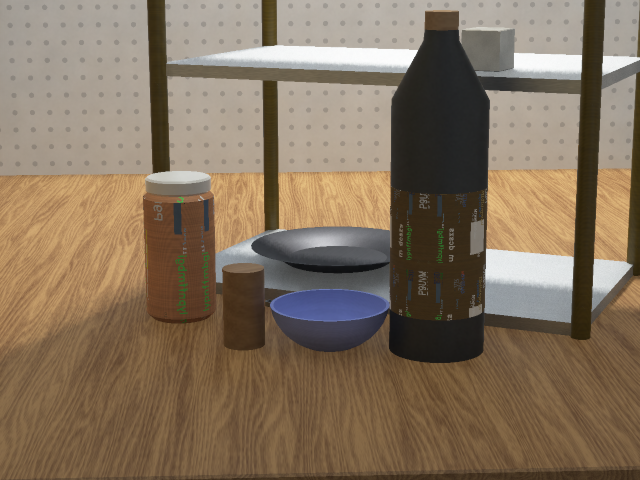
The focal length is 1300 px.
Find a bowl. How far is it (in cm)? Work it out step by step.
Pixel: (329, 309)
Opposite edges: (275, 320), (384, 320)
Span in pixels = 384 - 275 = 109 px
Physical span ≈ 10.0 cm
Distance = focal length · physical span / span in pixels = 1300 · 10.0 / 109 = 119.3 cm
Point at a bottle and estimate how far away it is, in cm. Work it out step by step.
Pixel: (438, 201)
Opposite edges: (437, 362), (441, 10)
Span in pixels = √((441 - 437)² + (362 - 10)²) = 352 px
Physical span ≈ 31.3 cm
Distance = focal length · physical span / span in pixels = 1300 · 31.3 / 352 = 115.6 cm
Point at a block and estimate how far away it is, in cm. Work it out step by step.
Pixel: (489, 48)
Opposite edges: (488, 27), (488, 70)
Span in pixels = 70 - 27 = 43 px
Physical span ≈ 4.2 cm
Distance = focal length · physical span / span in pixels = 1300 · 4.2 / 43 = 127.0 cm
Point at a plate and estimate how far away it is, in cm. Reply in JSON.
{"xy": [328, 248], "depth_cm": 154.3}
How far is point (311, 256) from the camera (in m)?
1.504
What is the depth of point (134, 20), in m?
2.088
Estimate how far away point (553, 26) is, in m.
2.120
